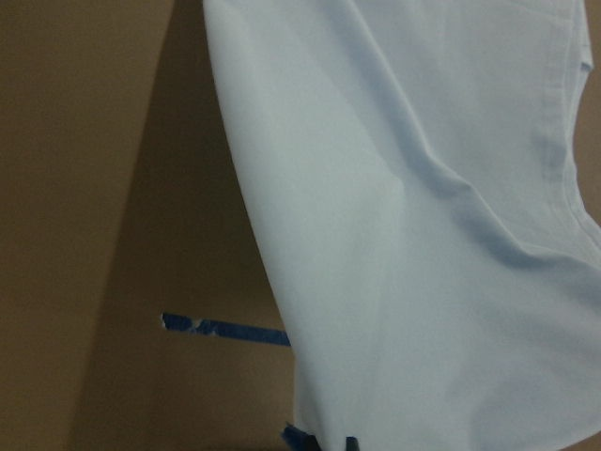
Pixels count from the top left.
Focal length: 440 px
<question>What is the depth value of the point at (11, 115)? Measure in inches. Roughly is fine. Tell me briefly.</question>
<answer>The camera sees the point at (11, 115) at a depth of 10 in.</answer>
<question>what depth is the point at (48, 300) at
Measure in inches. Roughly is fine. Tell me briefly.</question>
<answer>From the viewpoint of this photo, the point at (48, 300) is 10 in away.</answer>
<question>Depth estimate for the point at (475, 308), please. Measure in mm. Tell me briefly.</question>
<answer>The z-distance from the camera to the point at (475, 308) is 346 mm.</answer>
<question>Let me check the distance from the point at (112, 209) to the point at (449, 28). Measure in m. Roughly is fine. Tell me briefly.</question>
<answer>The estimated distance from the point at (449, 28) to the point at (112, 209) is 0.29 m.</answer>
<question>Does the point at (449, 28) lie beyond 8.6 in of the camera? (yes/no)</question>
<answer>yes</answer>
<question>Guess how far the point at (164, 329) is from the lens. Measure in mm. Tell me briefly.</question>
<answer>The point at (164, 329) is at a depth of 276 mm.</answer>
